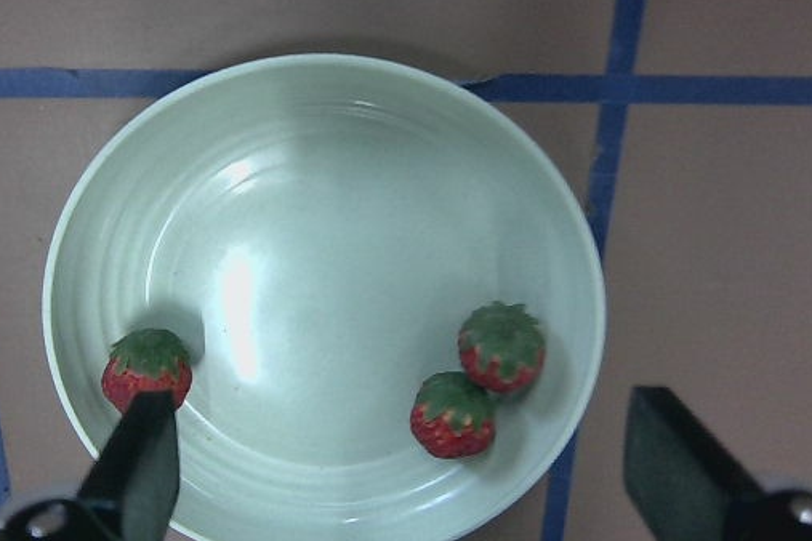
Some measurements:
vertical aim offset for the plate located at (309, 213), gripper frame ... up: 2.2cm
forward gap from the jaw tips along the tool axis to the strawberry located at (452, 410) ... 10.0cm
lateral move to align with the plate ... left: 2.7cm
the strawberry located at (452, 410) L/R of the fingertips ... right
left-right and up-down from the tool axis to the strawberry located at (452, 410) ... right: 2.4cm and down: 4.7cm
